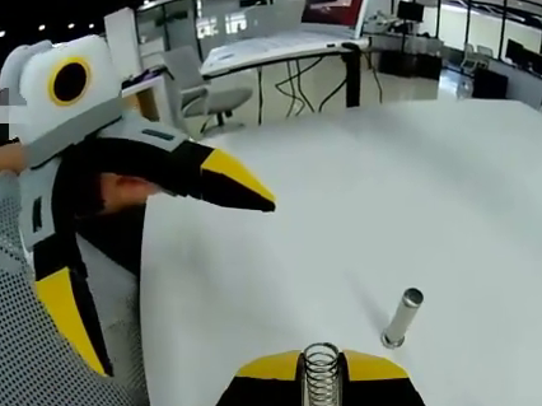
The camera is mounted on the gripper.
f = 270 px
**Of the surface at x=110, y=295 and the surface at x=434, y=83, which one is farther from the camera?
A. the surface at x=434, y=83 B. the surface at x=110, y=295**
A. the surface at x=434, y=83

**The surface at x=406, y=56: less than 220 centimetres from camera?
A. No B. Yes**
A. No

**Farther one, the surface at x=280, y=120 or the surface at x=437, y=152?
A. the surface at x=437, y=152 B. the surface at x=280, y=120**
B. the surface at x=280, y=120

